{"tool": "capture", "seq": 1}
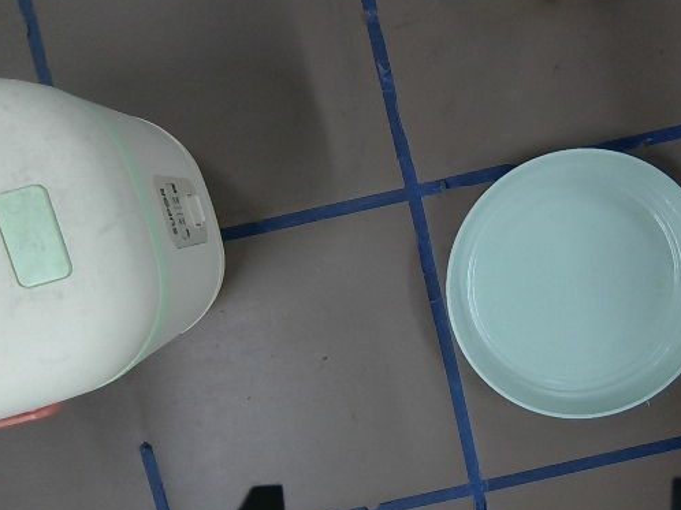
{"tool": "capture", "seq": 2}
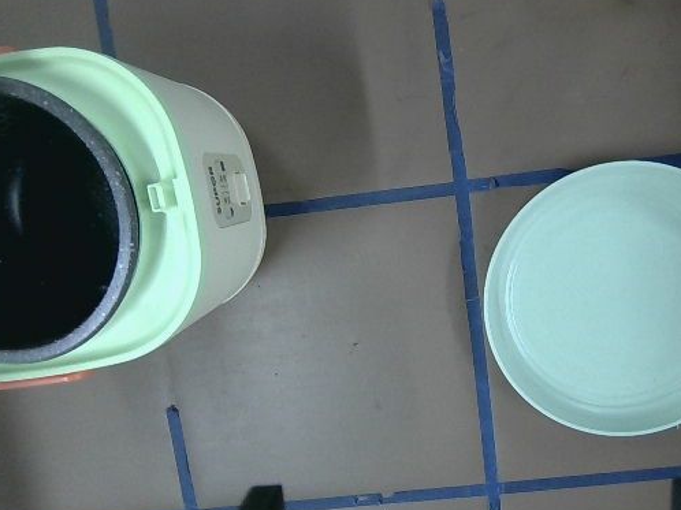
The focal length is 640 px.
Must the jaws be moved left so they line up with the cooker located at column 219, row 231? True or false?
true
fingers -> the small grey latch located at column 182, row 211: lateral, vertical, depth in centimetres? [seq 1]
left 16.1, then up 6.5, then forward 23.5
